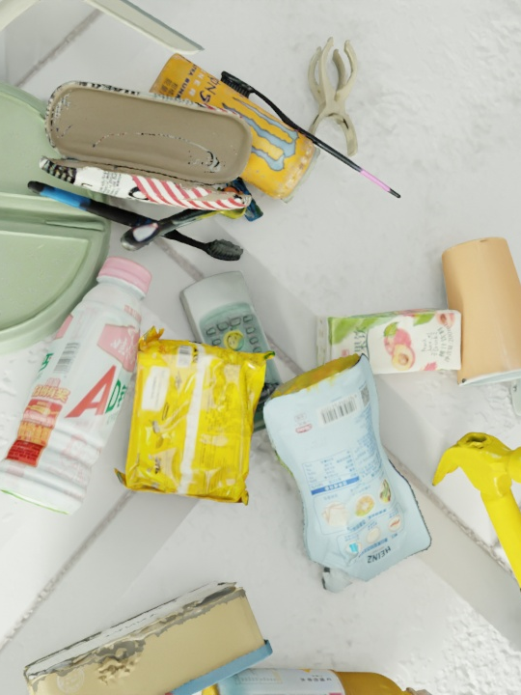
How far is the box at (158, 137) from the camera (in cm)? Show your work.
Endpoints: (44, 128), (246, 165)
Physical size ≈ 15.6 cm
Size in the image = √((246 - 44)² + (165 - 128)²) = 205 px
Focal length ≈ 890 px
Depth = focal length · physical size / size in the image = 890 · 15.6 / 205 = 67.7 cm
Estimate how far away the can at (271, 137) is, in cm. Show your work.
Endpoints: (158, 74), (302, 179)
Physical size ≈ 14.9 cm
Size in the image = √((302 - 158)² + (179 - 74)²) = 178 px
Depth = focal length · physical size / size in the image = 890 · 14.9 / 178 = 74.5 cm
